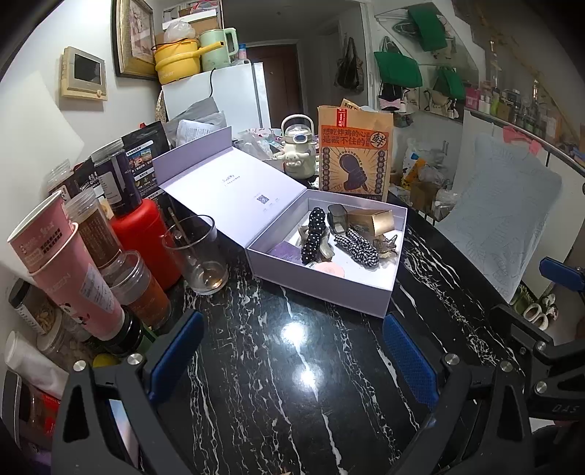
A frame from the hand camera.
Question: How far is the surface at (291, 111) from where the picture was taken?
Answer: 3459mm

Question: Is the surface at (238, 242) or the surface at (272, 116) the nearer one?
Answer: the surface at (238, 242)

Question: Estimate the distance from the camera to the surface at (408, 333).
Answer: 85mm

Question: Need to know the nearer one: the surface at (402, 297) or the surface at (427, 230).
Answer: the surface at (402, 297)

